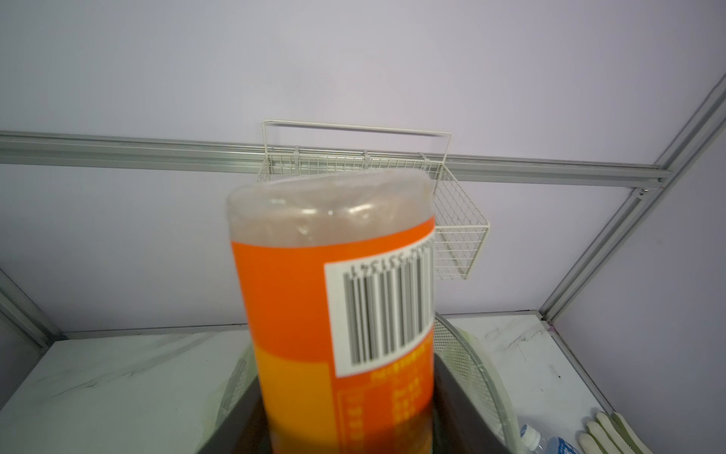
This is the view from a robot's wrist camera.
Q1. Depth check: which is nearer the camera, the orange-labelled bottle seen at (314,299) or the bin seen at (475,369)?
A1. The orange-labelled bottle is nearer.

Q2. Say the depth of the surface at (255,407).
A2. Roughly 69 millimeters from the viewpoint.

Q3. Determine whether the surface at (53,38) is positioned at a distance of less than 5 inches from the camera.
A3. no

